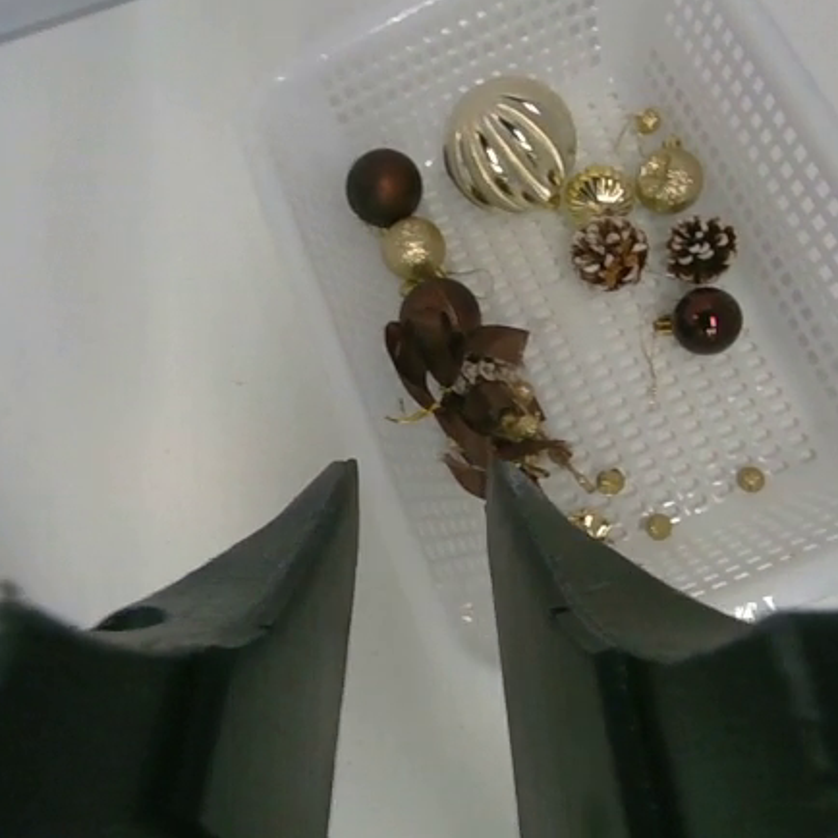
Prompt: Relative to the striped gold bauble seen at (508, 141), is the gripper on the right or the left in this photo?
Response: left

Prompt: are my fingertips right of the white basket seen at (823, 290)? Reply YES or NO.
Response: NO

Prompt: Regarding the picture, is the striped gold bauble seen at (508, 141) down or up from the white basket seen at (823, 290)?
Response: up

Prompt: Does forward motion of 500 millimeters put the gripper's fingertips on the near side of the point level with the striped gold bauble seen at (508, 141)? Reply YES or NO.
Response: NO

